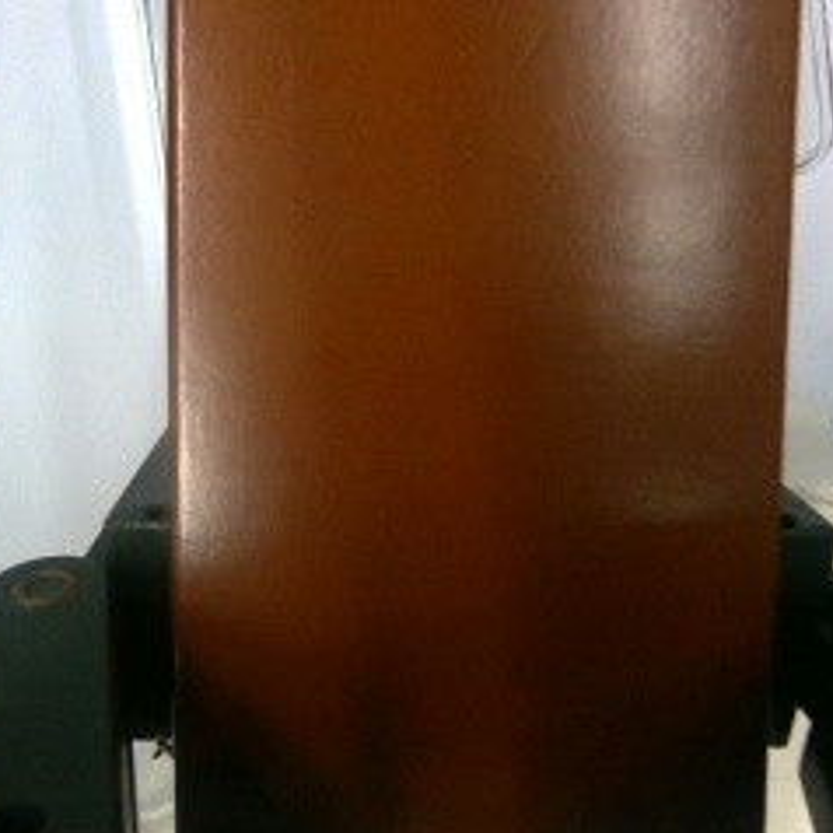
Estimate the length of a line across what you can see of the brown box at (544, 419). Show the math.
Real size ≈ 5.6 cm
Edges: (173, 419), (778, 419)
Size in the image = 778 − 173 = 605 px
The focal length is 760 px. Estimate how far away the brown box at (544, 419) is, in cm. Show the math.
Distance from the camera = focal length × real size ÷ size in the image = 760 × 5.6 ÷ 605 = 7.0 cm
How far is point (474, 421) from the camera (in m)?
0.070
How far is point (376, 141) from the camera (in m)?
0.067
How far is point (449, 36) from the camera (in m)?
0.066
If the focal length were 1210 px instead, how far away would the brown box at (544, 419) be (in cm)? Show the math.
Distance from the camera = focal length × real size ÷ size in the image = 1210 × 5.6 ÷ 605 = 11.2 cm
